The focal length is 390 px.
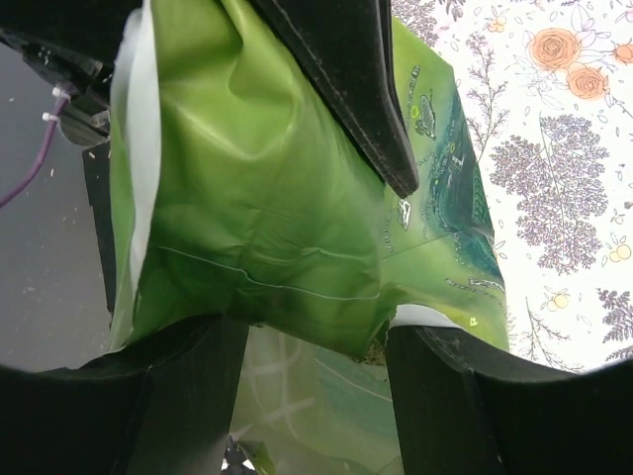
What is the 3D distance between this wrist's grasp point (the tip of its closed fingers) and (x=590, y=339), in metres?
0.258

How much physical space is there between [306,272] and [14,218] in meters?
0.474

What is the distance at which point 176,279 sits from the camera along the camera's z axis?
0.293 feet

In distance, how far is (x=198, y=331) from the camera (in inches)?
3.78

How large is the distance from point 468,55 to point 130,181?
1.191 feet

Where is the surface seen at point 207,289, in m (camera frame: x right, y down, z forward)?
(-0.026, 0.011, 0.093)

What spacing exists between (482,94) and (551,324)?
19.9cm

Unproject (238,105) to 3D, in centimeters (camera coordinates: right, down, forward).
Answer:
(-1.4, -2.4, 6.7)

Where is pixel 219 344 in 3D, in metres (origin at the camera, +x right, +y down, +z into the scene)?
(-0.027, 0.029, 0.108)

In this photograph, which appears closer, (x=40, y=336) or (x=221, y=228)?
(x=221, y=228)

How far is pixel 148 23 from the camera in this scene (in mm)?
53

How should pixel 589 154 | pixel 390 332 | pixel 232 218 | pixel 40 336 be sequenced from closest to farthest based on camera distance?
pixel 232 218
pixel 390 332
pixel 589 154
pixel 40 336

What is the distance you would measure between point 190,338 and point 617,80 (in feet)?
1.272

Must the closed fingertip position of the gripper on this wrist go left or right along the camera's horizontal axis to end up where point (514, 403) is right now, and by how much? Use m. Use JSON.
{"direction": "right", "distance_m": 0.027}

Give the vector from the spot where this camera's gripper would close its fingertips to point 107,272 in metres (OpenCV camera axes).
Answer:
(-0.209, 0.012, 0.239)

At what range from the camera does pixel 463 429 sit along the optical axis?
66 millimetres

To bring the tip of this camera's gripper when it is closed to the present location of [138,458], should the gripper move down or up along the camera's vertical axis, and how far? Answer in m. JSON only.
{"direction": "down", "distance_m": 0.017}

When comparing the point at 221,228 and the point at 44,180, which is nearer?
the point at 221,228

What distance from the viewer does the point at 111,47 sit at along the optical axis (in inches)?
2.25

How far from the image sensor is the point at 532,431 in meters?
0.051

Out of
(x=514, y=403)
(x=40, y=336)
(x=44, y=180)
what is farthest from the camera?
(x=44, y=180)

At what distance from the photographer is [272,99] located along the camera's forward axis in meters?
0.067

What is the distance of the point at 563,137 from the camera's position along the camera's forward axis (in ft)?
1.039

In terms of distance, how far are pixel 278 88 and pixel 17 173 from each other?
1.634ft

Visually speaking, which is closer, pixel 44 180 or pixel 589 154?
pixel 589 154

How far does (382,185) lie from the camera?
0.107 meters
